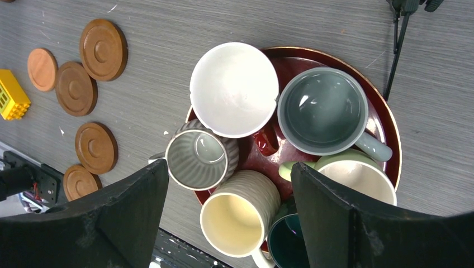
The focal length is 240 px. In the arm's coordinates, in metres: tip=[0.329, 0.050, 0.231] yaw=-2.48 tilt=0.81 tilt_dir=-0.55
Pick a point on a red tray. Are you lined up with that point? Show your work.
Red tray: at (293, 60)
Where the gripper would land if lowered straight down: (275, 136)
Offset right in the picture ≈ 0.014 m
Offset up in the picture ≈ 0.098 m
Picture right, in the arm's axes = (cos(yaw), sin(yaw)) = (cos(-2.48), sin(-2.48)) = (-0.789, -0.614)
Picture up, in the arm's axes = (-sin(yaw), cos(yaw)) = (0.614, -0.789)
Move = offset right * picture right + offset up * picture up = 0.014 * (-0.789, -0.614) + 0.098 * (0.614, -0.789) = (0.049, -0.086) m
New position = tip + move = (0.329, 0.050) + (0.049, -0.086) = (0.378, -0.036) m
Distance to move = sqrt(0.049^2 + (-0.086)^2) = 0.099 m
Lined up (within 0.02 m)? 0.099 >= 0.02, so no
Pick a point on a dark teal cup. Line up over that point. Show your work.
Dark teal cup: at (287, 248)
Where the gripper would land if lowered straight down: (275, 136)
Offset right in the picture ≈ 0.016 m
Offset up in the picture ≈ -0.154 m
Picture right, in the arm's axes = (cos(yaw), sin(yaw)) = (cos(-2.48), sin(-2.48)) = (-0.789, -0.614)
Picture up, in the arm's axes = (-sin(yaw), cos(yaw)) = (0.614, -0.789)
Move = offset right * picture right + offset up * picture up = 0.016 * (-0.789, -0.614) + (-0.154) * (0.614, -0.789) = (-0.107, 0.112) m
New position = tip + move = (0.329, 0.050) + (-0.107, 0.112) = (0.222, 0.162) m
Distance to move = sqrt((-0.107)^2 + 0.112^2) = 0.155 m
Lined up before the move (within 0.02 m)? 0.155 >= 0.02, so no
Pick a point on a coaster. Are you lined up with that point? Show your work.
Coaster: at (103, 44)
Where the gripper would land if lowered straight down: (275, 136)
Offset right in the picture ≈ -0.329 m
Offset up in the picture ≈ 0.150 m
Picture right, in the arm's axes = (cos(yaw), sin(yaw)) = (cos(-2.48), sin(-2.48)) = (-0.789, -0.614)
Picture up, in the arm's axes = (-sin(yaw), cos(yaw)) = (0.614, -0.789)
Move = offset right * picture right + offset up * picture up = -0.329 * (-0.789, -0.614) + 0.150 * (0.614, -0.789) = (0.352, 0.084) m
New position = tip + move = (0.329, 0.050) + (0.352, 0.084) = (0.681, 0.134) m
Distance to move = sqrt(0.352^2 + 0.084^2) = 0.362 m
Lined up (within 0.02 m)? 0.362 >= 0.02, so no
